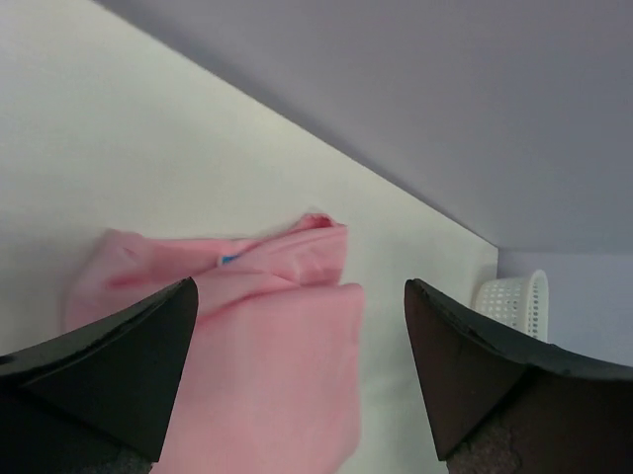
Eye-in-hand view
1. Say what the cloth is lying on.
The cloth is lying on a white surface.
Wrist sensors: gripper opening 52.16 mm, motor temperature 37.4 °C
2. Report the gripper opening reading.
52.16 mm
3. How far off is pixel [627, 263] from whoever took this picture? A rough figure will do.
71 cm.
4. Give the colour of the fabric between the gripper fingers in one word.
Pink
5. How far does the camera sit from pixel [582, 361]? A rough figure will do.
7 cm.
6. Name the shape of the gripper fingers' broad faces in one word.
Quadrilateral
